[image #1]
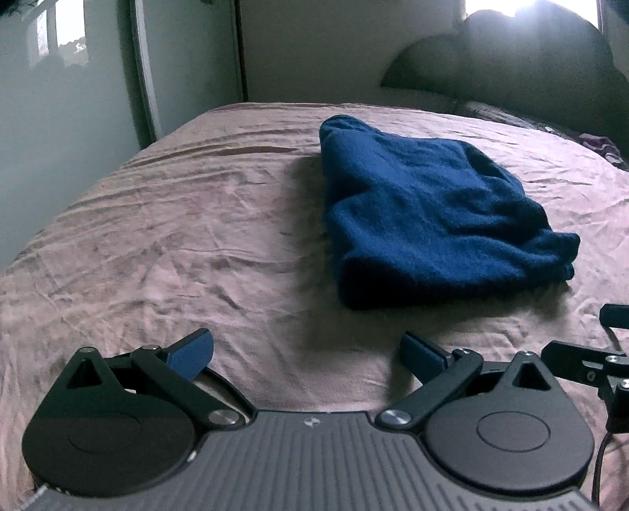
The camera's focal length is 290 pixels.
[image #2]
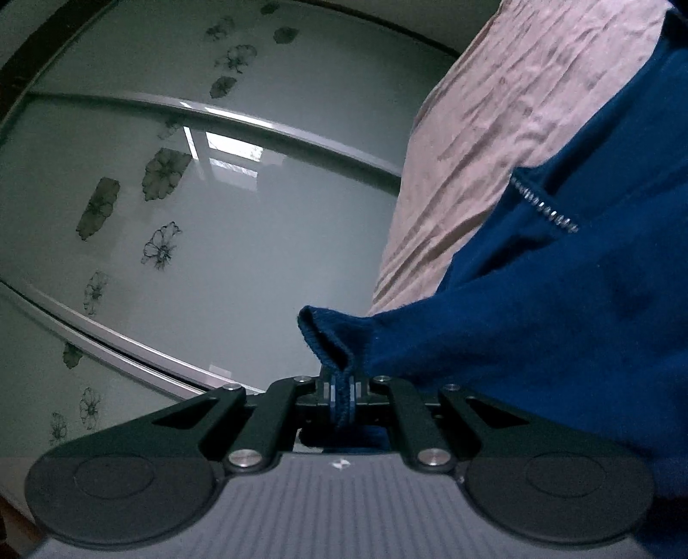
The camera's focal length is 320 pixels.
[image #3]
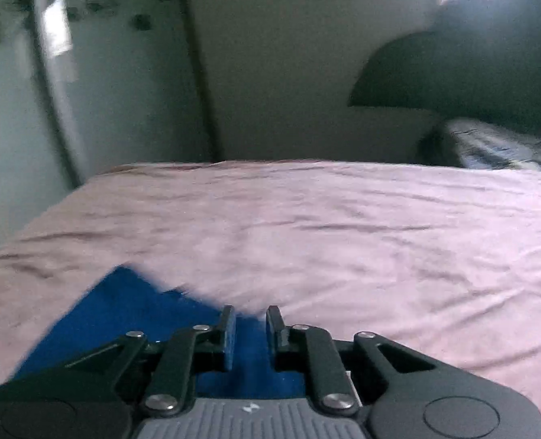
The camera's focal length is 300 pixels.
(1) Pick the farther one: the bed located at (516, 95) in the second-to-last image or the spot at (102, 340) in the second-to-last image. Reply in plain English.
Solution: I think the spot at (102, 340) in the second-to-last image.
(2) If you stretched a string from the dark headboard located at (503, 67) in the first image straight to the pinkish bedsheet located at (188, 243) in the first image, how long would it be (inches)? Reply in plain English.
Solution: approx 68.0 inches
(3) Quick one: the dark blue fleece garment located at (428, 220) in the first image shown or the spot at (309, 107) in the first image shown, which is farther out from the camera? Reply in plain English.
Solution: Farther: the spot at (309, 107) in the first image shown
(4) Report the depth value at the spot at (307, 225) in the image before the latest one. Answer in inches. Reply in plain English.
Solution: Close to 34.6 inches.
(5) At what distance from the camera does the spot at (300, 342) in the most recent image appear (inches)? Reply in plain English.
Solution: Roughly 3.6 inches.
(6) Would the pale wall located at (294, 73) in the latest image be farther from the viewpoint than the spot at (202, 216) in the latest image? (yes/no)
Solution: Yes.
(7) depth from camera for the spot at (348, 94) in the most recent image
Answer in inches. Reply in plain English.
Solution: About 47.9 inches from the camera.
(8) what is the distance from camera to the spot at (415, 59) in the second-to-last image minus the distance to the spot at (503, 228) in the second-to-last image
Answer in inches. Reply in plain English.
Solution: The gap is 34.1 inches.
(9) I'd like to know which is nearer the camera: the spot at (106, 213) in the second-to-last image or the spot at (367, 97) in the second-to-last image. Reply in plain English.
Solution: That would be the spot at (106, 213) in the second-to-last image.
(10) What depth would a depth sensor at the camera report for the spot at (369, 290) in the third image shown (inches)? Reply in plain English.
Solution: The camera is 9.9 inches from the spot at (369, 290) in the third image shown.
